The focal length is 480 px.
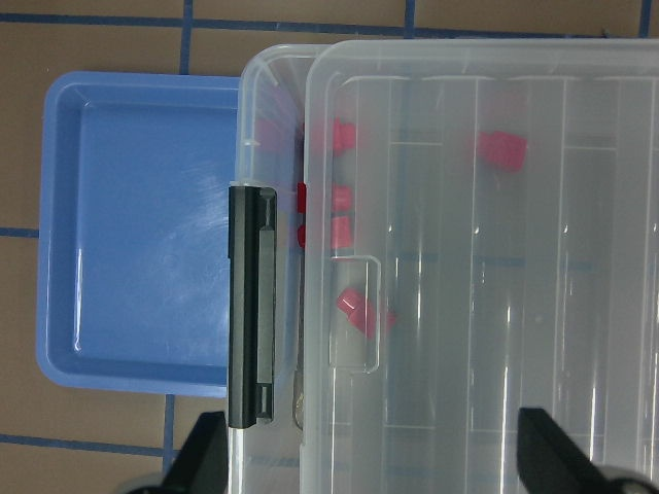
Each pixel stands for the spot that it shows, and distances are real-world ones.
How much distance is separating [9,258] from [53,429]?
0.198 m

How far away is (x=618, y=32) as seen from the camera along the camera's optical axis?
1.615 feet

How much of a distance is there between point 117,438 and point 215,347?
154mm

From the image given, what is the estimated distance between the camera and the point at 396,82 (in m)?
0.351

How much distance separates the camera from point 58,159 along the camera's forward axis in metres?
0.504

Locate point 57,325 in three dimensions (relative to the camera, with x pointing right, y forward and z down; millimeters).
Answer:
(-295, 512, 83)

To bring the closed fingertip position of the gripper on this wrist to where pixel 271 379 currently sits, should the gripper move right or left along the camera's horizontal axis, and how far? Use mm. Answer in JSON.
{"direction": "left", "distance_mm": 57}

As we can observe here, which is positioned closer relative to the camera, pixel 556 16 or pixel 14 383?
pixel 556 16

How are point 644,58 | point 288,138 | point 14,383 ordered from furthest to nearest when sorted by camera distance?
point 14,383, point 288,138, point 644,58

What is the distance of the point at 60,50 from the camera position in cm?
51.9

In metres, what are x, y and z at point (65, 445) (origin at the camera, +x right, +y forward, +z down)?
(-0.300, 0.536, 0.221)

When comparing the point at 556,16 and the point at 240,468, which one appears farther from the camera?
the point at 556,16

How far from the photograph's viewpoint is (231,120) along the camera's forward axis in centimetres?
51.2

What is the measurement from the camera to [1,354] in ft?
1.750

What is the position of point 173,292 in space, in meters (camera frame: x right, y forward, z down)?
(-0.173, 0.521, 0.048)

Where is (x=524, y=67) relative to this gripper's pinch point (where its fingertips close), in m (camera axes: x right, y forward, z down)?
(0.114, 0.153, -0.177)

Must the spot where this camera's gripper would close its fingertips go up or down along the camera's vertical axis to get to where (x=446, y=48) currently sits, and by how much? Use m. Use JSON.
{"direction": "up", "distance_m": 0.191}

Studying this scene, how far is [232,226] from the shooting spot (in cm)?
33.9

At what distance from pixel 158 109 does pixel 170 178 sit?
0.246 ft

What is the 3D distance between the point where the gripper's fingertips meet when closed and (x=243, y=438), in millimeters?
216

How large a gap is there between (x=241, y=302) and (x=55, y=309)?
0.287 metres

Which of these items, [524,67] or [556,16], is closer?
[524,67]

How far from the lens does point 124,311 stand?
525 mm

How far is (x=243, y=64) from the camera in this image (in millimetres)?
511

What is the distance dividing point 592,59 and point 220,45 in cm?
36.9

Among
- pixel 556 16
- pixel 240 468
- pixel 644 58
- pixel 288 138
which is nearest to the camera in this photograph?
pixel 644 58

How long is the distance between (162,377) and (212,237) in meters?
0.158
